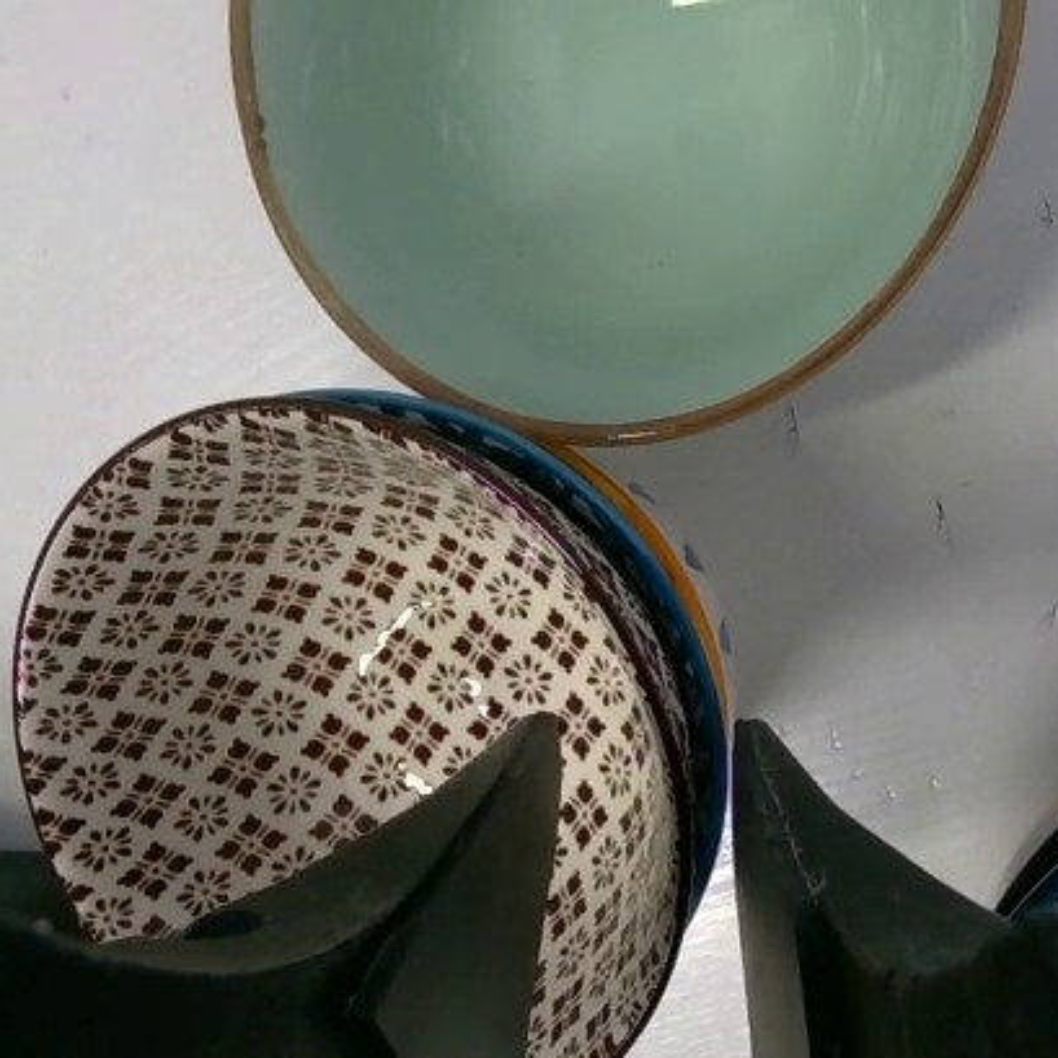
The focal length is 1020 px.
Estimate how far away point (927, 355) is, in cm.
20.2
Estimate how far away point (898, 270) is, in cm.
14.3
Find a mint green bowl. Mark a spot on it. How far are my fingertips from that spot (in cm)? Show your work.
Where the fingertips would meet: pixel (640, 743), depth ≈ 14.9 cm
Mint green bowl: pixel (601, 221), depth ≈ 19.5 cm
Forward = object depth − fingertip depth = 19.5 − 14.9 = 4.6 cm
Right of the fingertips ≈ -0.9 cm
Down from the fingertips ≈ -9.4 cm
Total distance = √(forward² + right² + down²) = √(4.6² + (-0.9)² + (-9.4)²) = 10.5 cm
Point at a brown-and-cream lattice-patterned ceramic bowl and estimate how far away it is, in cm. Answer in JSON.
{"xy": [291, 609], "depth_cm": 19.2}
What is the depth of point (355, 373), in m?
0.232
